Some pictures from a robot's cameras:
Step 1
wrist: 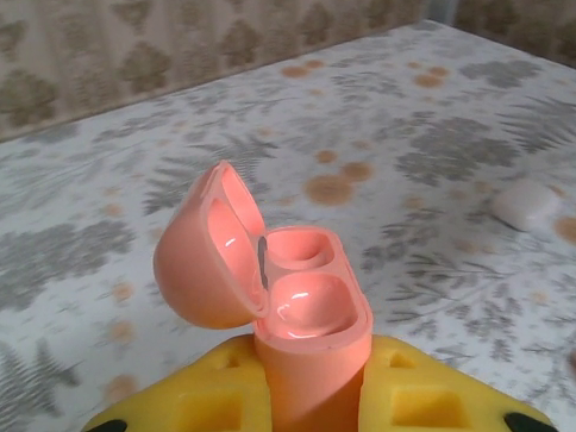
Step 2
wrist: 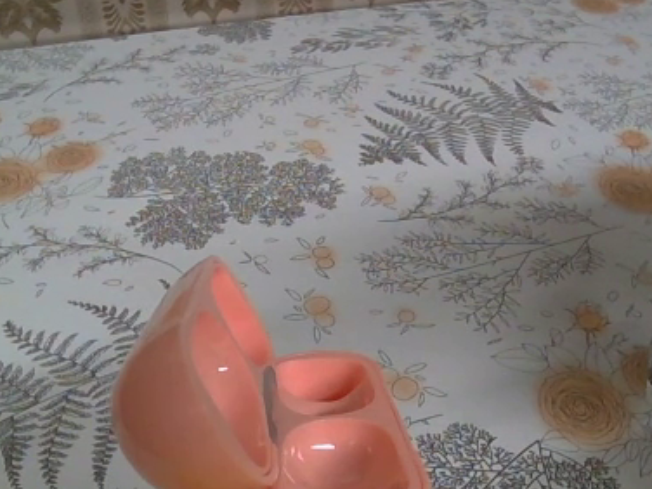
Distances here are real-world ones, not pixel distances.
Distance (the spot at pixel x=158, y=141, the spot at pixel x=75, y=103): 7 cm
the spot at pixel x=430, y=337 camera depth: 31 cm
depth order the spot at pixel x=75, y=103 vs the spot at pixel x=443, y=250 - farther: the spot at pixel x=75, y=103
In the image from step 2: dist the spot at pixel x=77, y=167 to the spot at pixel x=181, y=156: 6 cm
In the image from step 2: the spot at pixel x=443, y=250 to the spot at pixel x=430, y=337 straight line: 6 cm
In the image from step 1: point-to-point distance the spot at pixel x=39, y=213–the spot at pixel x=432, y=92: 47 cm
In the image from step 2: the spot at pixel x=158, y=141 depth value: 42 cm
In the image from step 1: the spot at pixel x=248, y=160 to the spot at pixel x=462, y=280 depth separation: 12 cm
